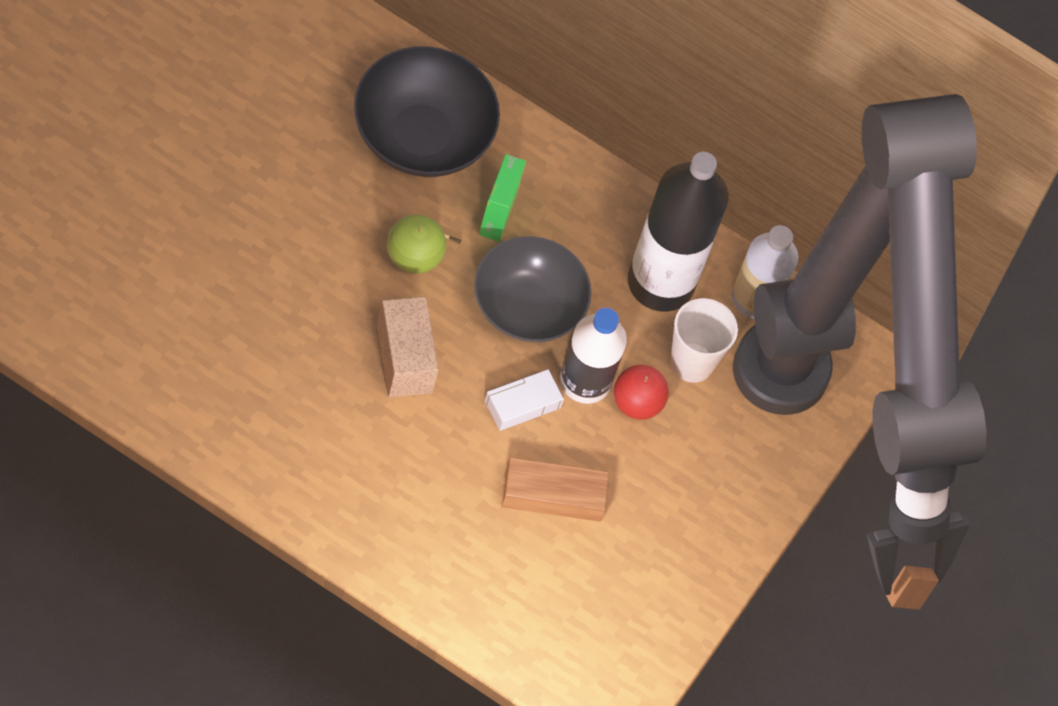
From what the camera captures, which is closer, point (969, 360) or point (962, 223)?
point (962, 223)

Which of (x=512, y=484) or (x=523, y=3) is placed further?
(x=523, y=3)

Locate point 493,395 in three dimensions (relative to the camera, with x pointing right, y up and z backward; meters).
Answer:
(-0.044, -0.053, -5.139)

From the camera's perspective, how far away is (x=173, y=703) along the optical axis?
5.73 meters

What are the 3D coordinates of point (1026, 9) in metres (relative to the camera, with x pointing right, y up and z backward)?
(0.772, 0.533, -6.434)

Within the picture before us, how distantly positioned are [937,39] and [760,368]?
506 millimetres

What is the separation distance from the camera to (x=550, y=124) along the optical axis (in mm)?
5356

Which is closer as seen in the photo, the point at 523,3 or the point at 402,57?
the point at 402,57

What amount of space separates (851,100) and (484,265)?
2.117 feet

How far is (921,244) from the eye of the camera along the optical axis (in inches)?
179.81

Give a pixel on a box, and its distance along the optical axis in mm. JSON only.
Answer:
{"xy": [502, 197], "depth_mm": 5190}

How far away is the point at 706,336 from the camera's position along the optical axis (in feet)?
17.11

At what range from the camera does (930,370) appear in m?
4.59

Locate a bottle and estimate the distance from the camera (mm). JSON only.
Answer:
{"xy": [593, 356], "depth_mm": 5075}

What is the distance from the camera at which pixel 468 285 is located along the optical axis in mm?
5234

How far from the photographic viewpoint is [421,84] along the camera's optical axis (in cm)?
534.1

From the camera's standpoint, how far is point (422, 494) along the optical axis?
5096 millimetres

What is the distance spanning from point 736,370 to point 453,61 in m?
0.55

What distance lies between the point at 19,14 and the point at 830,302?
114.1 cm
